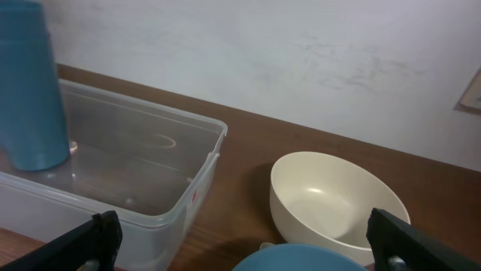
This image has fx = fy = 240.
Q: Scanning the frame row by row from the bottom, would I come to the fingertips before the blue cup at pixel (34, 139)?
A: Yes.
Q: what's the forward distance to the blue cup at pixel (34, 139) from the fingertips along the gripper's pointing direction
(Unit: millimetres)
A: I'd say 199 millimetres.
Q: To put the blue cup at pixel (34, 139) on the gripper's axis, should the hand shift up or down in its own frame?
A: In the gripper's own frame, pointing straight at the blue cup at pixel (34, 139) requires the gripper to move down.
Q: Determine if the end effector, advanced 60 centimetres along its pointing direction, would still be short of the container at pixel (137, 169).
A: No
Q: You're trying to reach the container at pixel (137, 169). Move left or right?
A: That's left.
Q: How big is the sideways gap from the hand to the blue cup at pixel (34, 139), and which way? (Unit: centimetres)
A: Best guess: 25.7 centimetres to the left.
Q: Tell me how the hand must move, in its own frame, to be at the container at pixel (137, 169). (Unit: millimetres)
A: The gripper should go 154 millimetres to the left, 131 millimetres down and 241 millimetres forward.
